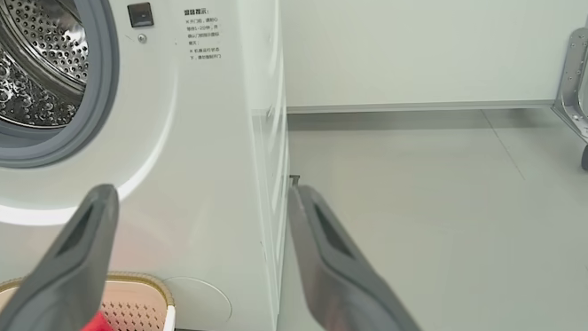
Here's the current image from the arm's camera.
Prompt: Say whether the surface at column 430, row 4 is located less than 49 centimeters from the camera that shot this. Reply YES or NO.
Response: NO.

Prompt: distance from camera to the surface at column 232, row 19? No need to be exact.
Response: 35 centimeters.

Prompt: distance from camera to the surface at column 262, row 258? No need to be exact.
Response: 50 centimeters.

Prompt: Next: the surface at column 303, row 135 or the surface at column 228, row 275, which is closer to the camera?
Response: The surface at column 228, row 275.

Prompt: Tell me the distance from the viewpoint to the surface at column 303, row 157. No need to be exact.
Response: 102 centimeters.

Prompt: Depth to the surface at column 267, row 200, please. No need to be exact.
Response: 49 centimeters.

